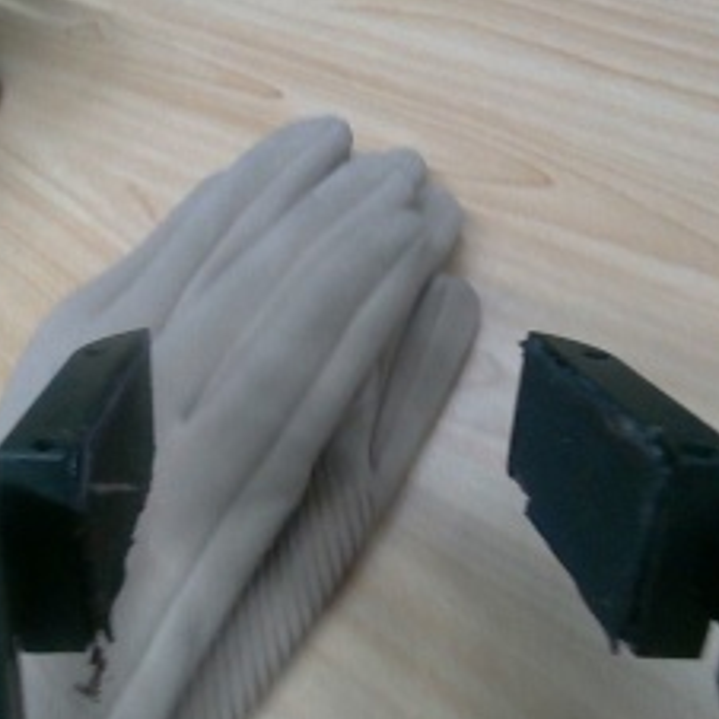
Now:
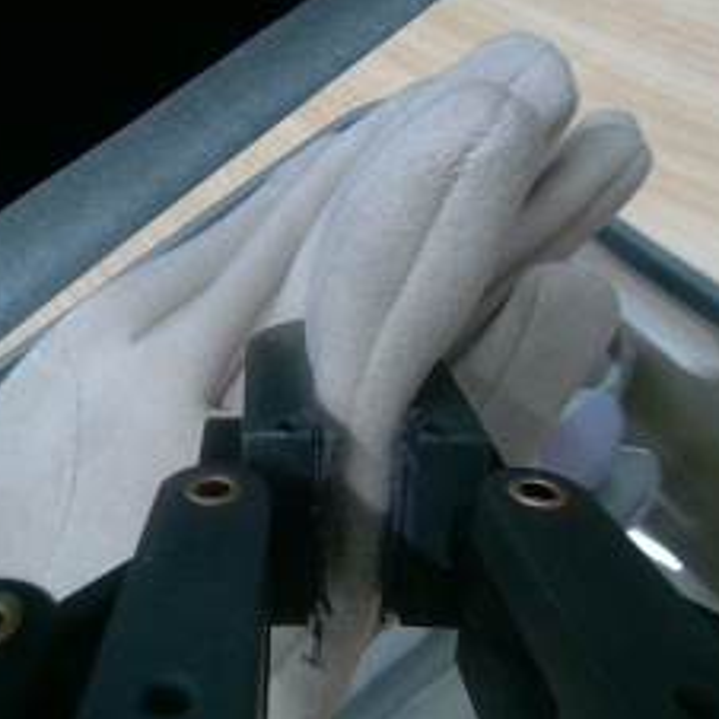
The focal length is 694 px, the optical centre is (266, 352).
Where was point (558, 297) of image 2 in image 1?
moved
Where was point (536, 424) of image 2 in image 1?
moved
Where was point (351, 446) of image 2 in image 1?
moved
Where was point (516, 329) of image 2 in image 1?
moved
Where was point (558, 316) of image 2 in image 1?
moved
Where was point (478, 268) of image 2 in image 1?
moved
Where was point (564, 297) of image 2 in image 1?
moved
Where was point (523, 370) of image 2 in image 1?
moved
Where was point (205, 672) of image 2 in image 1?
on the gripper
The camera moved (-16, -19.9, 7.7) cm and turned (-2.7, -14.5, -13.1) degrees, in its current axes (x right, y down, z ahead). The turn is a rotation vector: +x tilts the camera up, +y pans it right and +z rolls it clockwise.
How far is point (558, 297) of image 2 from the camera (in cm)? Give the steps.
Same point in image 1: it moved, so can't triangulate
Estimated depth ≈ 10.8 cm
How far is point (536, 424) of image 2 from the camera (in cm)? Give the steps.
Same point in image 1: it moved, so can't triangulate
Estimated depth ≈ 10.9 cm
